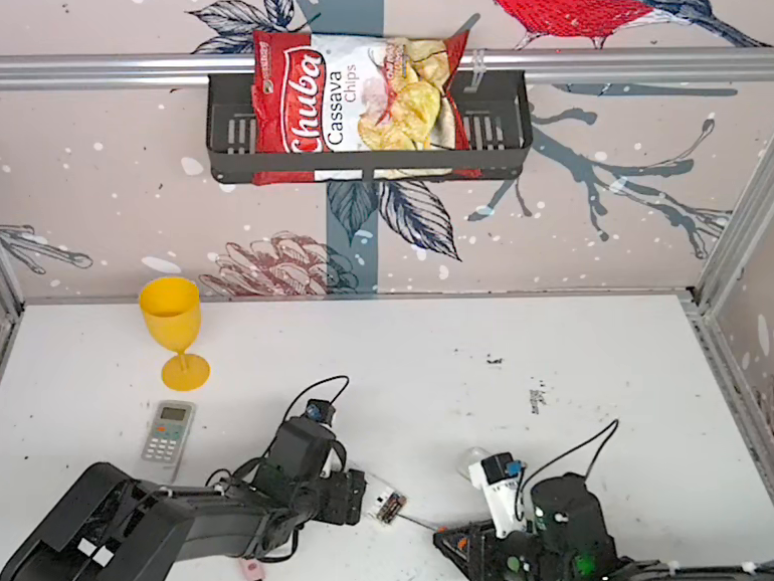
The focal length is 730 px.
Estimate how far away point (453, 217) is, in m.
1.174
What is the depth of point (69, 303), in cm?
127.0
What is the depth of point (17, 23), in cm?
92.7
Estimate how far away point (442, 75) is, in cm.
87.1
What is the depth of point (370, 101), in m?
0.886
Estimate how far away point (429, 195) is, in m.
1.145
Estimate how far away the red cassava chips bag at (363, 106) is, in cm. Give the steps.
Opposite edges: (359, 36), (367, 176)
Physical size ≈ 16.3 cm
Size in the image = √((367 − 359)² + (176 − 36)²) = 140 px
Distance from the camera = focal length × physical size / size in the image = 730 × 16.3 / 140 = 85.0 cm
